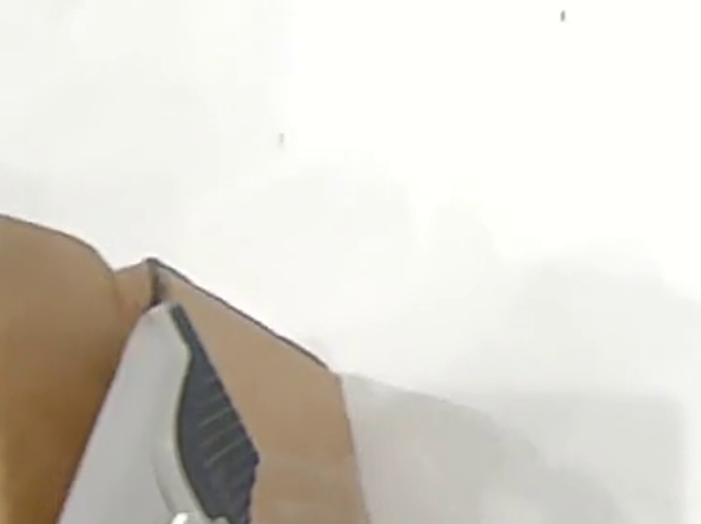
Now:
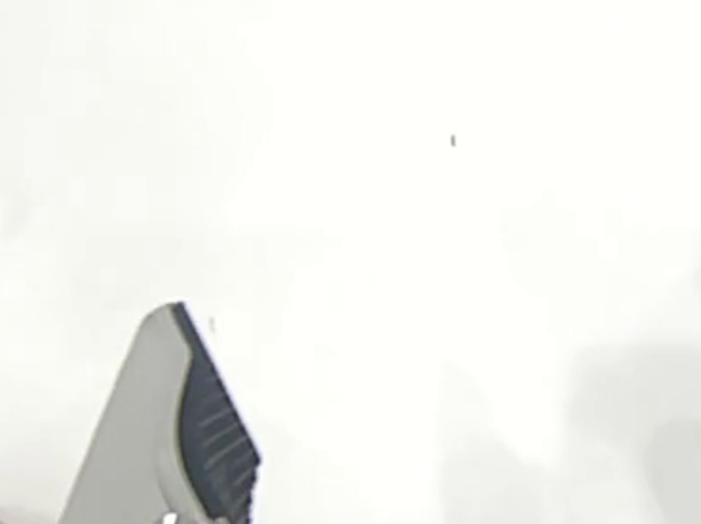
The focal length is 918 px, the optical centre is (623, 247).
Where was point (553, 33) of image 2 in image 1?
out of view
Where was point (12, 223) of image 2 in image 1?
[61, 1]
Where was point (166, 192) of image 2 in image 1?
[247, 4]
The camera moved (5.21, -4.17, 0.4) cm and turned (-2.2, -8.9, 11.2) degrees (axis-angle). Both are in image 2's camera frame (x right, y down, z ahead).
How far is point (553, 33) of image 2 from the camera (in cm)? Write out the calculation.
Same point in image 1: out of view, so can't triangulate
Depth by eye: about 23.4 cm
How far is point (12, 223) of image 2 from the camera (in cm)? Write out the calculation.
Same point in image 1: (61, 1)
Lens distortion: too large to triangulate
Depth by eye: about 25.4 cm
